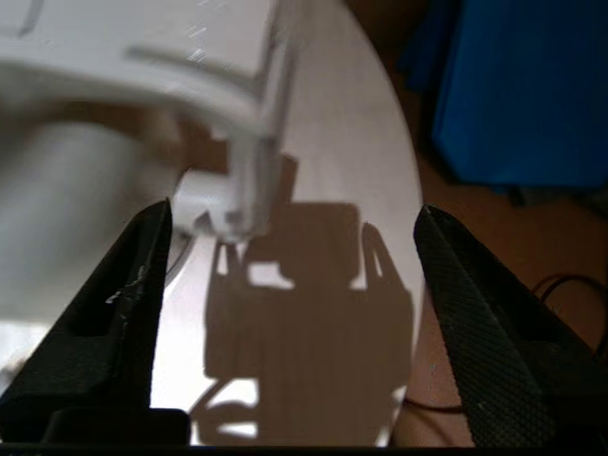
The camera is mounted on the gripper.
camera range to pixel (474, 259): 9.7 centimetres
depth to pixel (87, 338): 6.8 centimetres
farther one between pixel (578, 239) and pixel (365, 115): pixel (578, 239)
